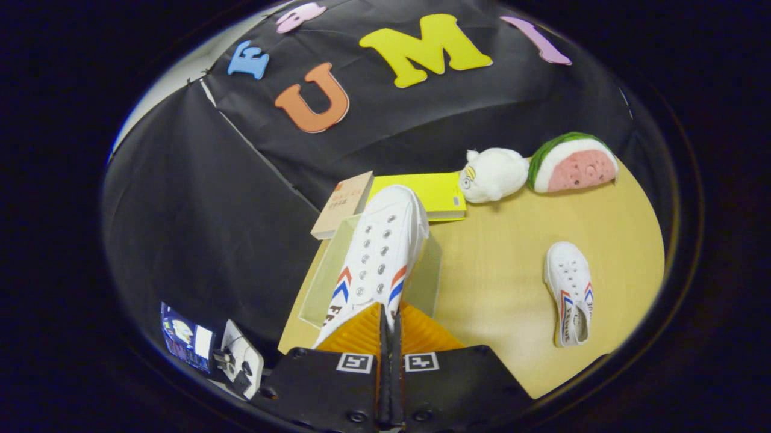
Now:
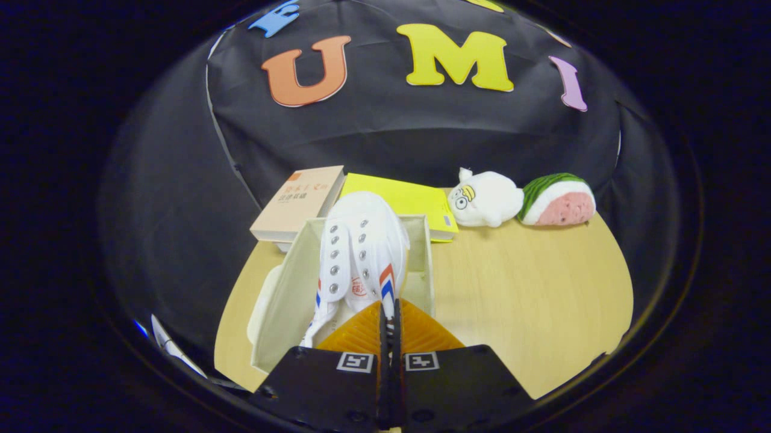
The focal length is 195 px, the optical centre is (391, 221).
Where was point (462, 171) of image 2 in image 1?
[469, 152]
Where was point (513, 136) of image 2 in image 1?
[515, 106]
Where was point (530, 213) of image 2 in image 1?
[538, 181]
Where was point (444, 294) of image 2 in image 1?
[452, 264]
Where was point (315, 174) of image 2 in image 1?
[353, 182]
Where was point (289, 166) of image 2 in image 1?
[336, 179]
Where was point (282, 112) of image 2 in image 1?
[313, 138]
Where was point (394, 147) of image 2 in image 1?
[412, 144]
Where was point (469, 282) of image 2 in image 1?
[476, 253]
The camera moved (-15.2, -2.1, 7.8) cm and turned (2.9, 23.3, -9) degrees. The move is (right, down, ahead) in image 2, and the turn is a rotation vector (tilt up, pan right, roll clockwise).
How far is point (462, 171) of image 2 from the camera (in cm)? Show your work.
In image 1: (469, 152)
Lens distortion: too large to triangulate
Depth ≈ 47.2 cm
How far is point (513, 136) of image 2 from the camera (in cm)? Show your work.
In image 1: (515, 106)
Lens distortion: too large to triangulate
Depth ≈ 50.0 cm
